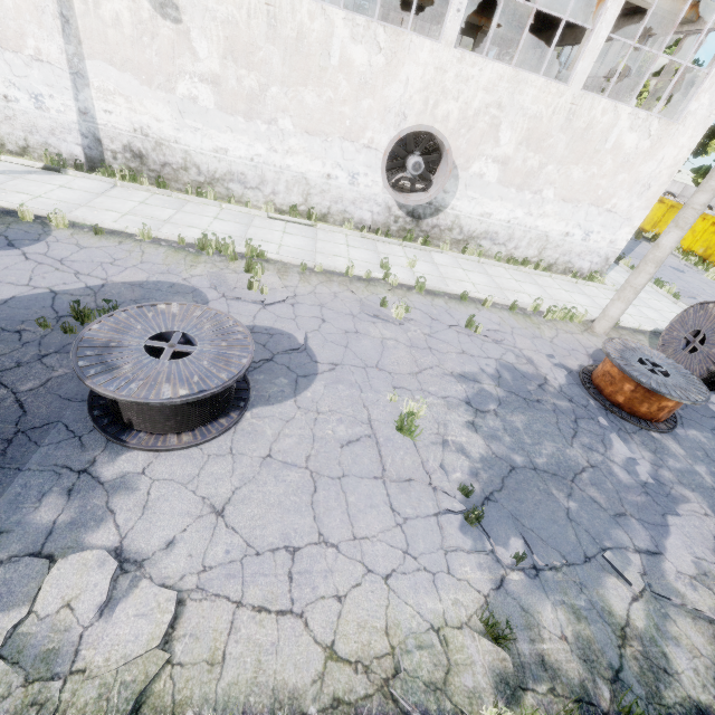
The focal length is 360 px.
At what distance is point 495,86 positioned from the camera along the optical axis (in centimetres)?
1041

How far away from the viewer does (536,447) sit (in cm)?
609

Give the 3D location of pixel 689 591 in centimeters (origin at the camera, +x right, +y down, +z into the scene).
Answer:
(426, 300, 459)

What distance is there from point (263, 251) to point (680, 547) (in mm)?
9734

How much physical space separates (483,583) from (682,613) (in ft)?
8.54

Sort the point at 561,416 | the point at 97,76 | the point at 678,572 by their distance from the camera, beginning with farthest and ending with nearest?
the point at 97,76 > the point at 561,416 > the point at 678,572

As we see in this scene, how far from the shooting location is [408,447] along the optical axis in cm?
537

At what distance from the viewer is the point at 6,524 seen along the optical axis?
347cm

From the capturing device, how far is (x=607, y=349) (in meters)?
7.74

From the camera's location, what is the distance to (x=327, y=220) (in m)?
12.5

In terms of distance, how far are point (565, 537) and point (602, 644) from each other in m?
1.17

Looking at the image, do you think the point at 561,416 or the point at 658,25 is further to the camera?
the point at 658,25

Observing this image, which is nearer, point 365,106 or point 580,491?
point 580,491

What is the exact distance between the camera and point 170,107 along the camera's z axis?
10211 mm

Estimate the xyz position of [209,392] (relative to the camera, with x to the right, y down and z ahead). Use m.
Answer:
(-1.73, 0.41, 4.18)

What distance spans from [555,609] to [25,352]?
768 centimetres

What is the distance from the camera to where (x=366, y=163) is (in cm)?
1144

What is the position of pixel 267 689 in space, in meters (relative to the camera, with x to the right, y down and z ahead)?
(-0.75, 2.79, 3.00)

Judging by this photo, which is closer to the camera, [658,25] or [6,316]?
[6,316]

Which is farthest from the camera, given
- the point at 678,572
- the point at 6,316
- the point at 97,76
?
the point at 97,76

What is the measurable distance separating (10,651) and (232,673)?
1733 mm

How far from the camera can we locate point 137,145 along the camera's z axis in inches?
423

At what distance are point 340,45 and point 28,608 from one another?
41.4ft
